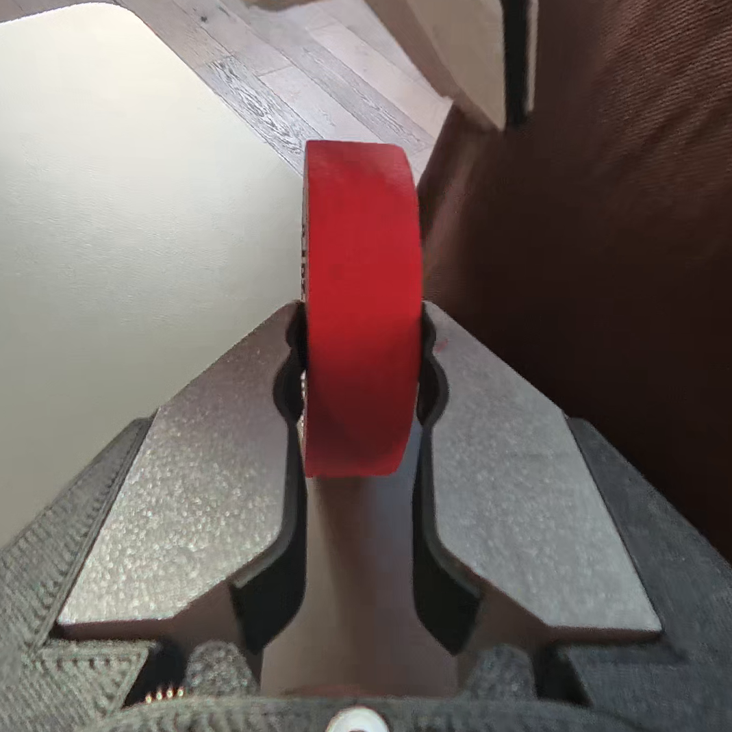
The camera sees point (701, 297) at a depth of 6.9 in.
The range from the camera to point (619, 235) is 7.5 in.
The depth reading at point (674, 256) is 7.0 in.
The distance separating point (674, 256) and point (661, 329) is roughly 1.0 in.
